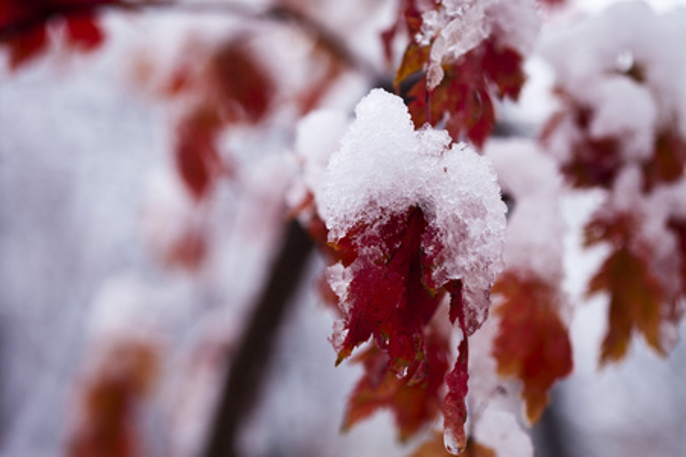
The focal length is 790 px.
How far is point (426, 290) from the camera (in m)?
0.20
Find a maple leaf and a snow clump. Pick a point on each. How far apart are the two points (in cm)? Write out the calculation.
Maple leaf: at (391, 291), depth ~ 19.7 cm
Snow clump: at (424, 185), depth ~ 20.6 cm
Difference in the image plane ~ 2.9 cm
Depth difference = 20.6 - 19.7 = 0.9 cm
Straight-line distance = sqrt(difference in the image plane**2 + depth difference**2) = sqrt(2.9**2 + 0.9**2) = 3.0 cm
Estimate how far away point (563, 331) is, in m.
0.28
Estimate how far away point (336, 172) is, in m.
0.21
